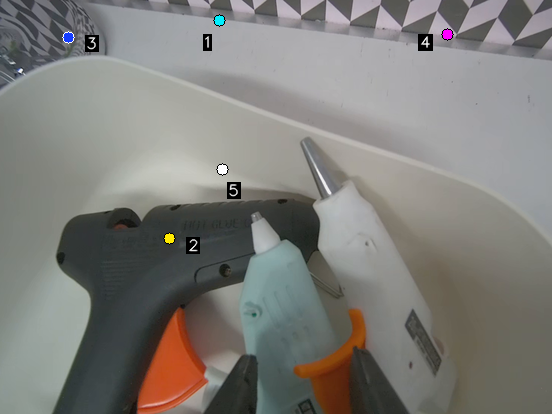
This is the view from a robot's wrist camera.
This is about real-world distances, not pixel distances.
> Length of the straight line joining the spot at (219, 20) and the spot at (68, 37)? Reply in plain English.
The vector from the spot at (219, 20) to the spot at (68, 37) has a length of 138 mm.
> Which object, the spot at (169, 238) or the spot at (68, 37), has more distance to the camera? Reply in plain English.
Depth comparison of the spot at (169, 238) and the spot at (68, 37): the farther is the spot at (68, 37).
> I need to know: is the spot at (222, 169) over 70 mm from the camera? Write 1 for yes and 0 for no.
1
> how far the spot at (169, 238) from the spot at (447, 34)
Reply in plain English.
The direct distance between the spot at (169, 238) and the spot at (447, 34) works out to 289 mm.
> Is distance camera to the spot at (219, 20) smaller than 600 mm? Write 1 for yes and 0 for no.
1
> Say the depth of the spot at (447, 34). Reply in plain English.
In camera coordinates, the spot at (447, 34) has a depth of 237 mm.
